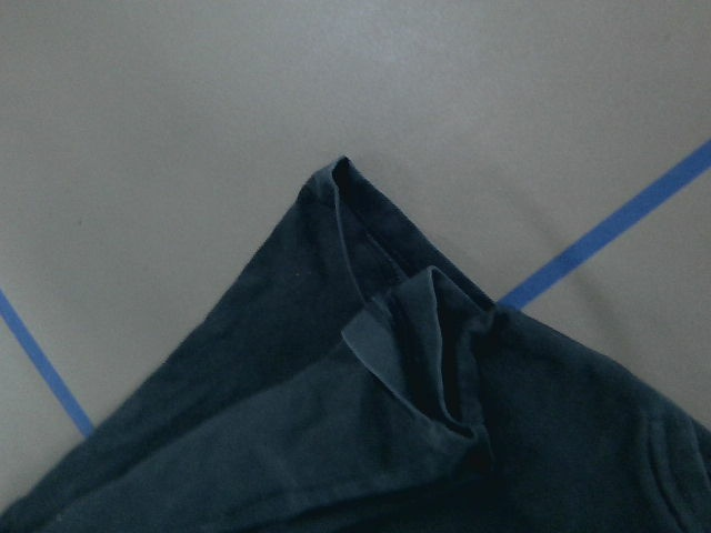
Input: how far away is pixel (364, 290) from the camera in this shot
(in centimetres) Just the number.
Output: 24.5
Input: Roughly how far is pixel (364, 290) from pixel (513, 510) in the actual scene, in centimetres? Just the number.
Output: 11.7
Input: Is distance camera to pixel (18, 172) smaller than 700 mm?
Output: Yep.
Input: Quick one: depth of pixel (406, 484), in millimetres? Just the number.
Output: 223
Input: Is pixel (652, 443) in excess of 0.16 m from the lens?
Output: Yep.
